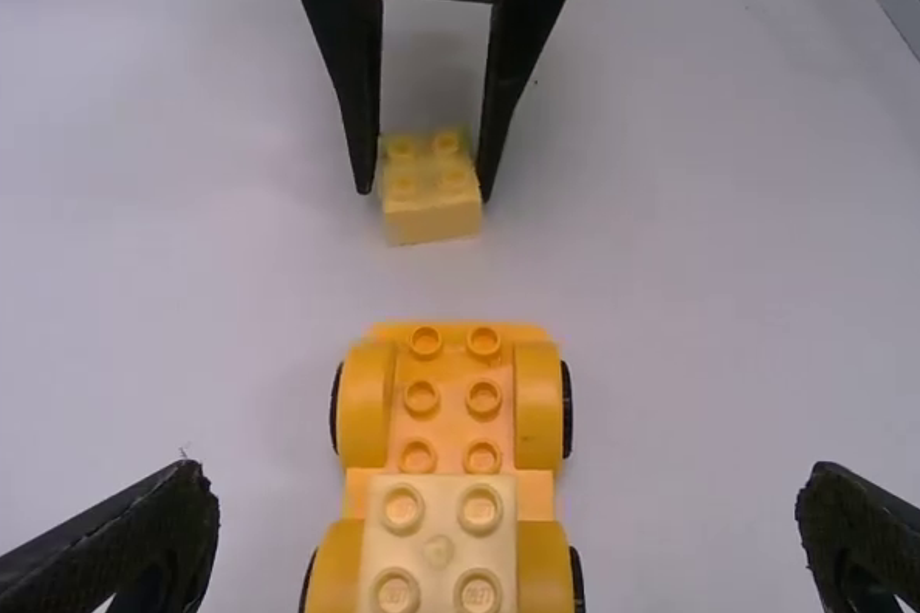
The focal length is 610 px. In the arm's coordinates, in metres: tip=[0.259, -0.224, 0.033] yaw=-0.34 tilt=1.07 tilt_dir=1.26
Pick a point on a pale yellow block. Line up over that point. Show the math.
Pale yellow block: pixel (435, 568)
Where the gripper would land: (510, 543)
Gap right in the picture ≈ -0.014 m
Gap up in the picture ≈ -0.004 m
Picture right, in the arm's axes = (cos(yaw), sin(yaw)) = (cos(-0.34), sin(-0.34)) = (0.943, -0.333)
Picture up, in the arm's axes = (-sin(yaw), cos(yaw)) = (0.333, 0.943)
Move = gap right * picture right + gap up * picture up = -0.014 * (0.943, -0.333) + (-0.004) * (0.333, 0.943) = (-0.015, 0.001) m
New position = tip + move = (0.259, -0.224) + (-0.015, 0.001) = (0.244, -0.223) m
Distance to move = sqrt((-0.015)^2 + 0.001^2) = 0.015 m
Lined up before the move (within 0.02 m)? 0.015 < 0.02, so yes
